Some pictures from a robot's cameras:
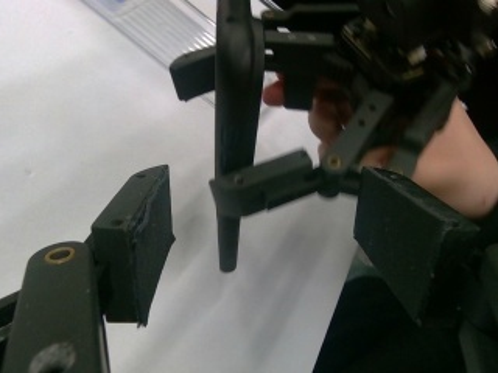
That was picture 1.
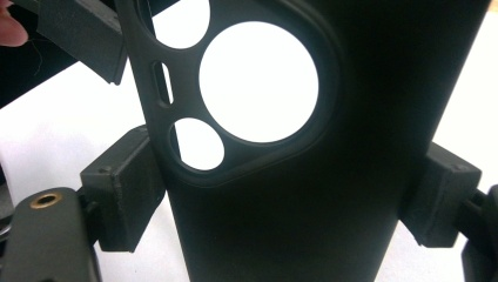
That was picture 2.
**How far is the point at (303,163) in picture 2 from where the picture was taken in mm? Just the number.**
76

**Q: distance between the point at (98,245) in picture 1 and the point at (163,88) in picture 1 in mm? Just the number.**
272

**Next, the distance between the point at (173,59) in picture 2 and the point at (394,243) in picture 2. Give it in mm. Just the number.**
177

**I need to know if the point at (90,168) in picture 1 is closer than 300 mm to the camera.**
Yes

